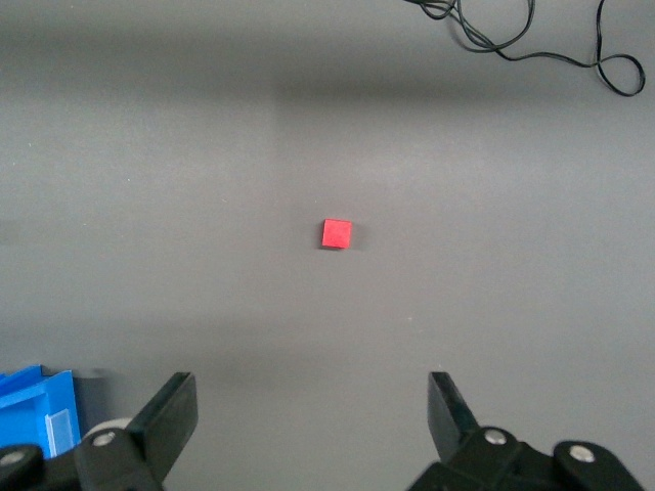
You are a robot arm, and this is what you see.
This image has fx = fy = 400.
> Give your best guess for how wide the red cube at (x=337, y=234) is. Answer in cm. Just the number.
4.2
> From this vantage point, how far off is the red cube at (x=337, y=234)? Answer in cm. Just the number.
54.5
